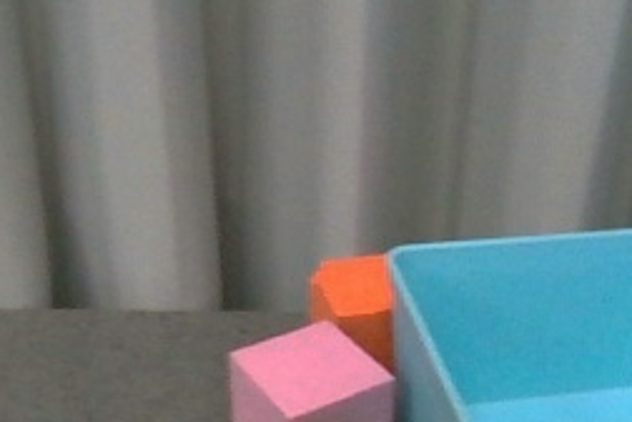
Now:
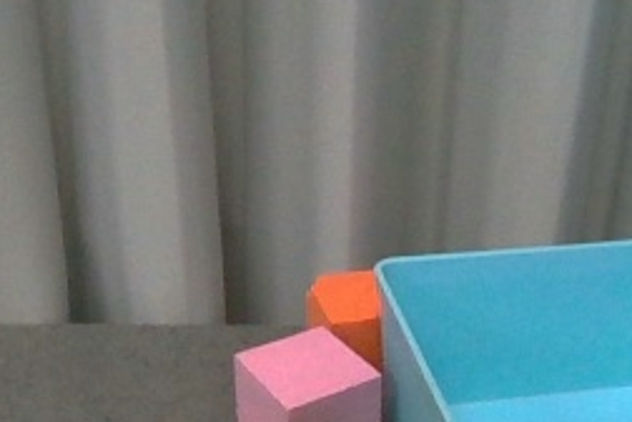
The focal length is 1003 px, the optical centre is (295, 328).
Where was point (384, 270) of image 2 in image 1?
[397, 258]
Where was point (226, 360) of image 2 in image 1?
[221, 354]
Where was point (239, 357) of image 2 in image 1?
[235, 356]
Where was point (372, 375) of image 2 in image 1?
[382, 378]
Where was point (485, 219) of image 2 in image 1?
[504, 204]
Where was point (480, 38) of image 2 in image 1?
out of view
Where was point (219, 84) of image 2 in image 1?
[213, 48]
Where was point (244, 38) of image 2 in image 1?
out of view
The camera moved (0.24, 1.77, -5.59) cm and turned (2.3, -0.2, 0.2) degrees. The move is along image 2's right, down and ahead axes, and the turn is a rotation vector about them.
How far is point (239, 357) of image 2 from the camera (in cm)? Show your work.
In image 1: (235, 356)
Lens distortion: small
Corrected for the turn = (235, 356) rotated by (-2.3, 0.2, -0.2) degrees = (239, 397)
Shift in y = 397 - 357 = 40 px
Pixels from centre = 397 - 328 = 69 px
Depth = (focal length · move down - pixels from centre · move ahead) / shift = (1003 · 1.77 - 69 · (-5.59)) / 40 = (1775.31 - (-385.71)) / 40 = 2161.02 / 40 = 54.0 cm
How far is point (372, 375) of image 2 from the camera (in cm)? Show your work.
In image 1: (382, 378)
Lens distortion: small
Corrected for the turn = (382, 378) rotated by (-2.3, 0.2, -0.2) degrees = (386, 418)
Shift in y = 418 - 375 = 43 px
Pixels from centre = 418 - 328 = 90 px
Depth = (focal length · move down - pixels from centre · move ahead) / shift = (1003 · 1.77 - 90 · (-5.59)) / 43 = (1775.31 - (-503.1)) / 43 = 2278.41 / 43 = 53.0 cm
